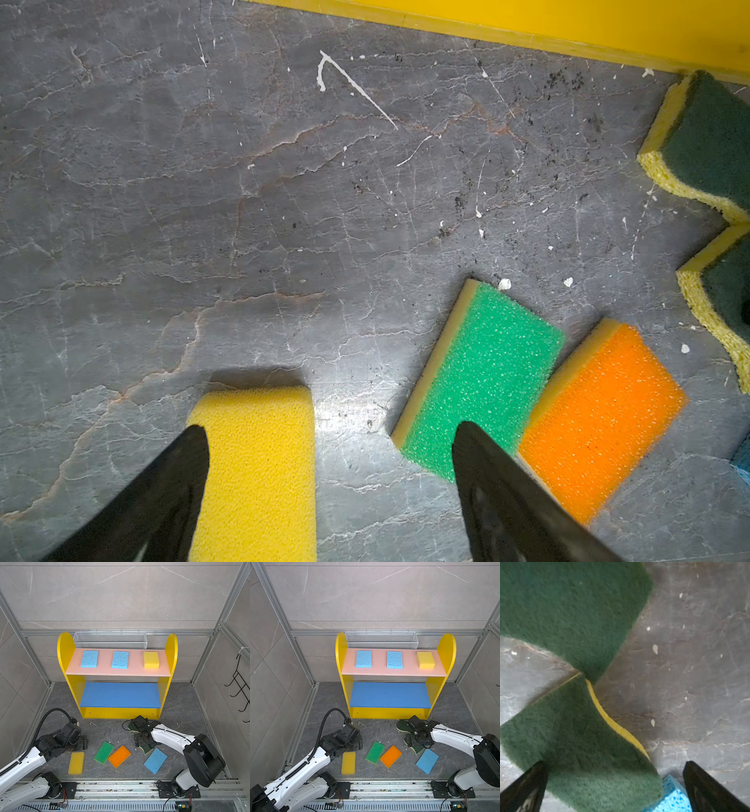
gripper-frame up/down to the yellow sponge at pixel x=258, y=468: down: 8.3 centimeters
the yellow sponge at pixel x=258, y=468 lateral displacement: left: 3.9 centimeters
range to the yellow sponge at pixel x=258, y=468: 17.4 centimeters
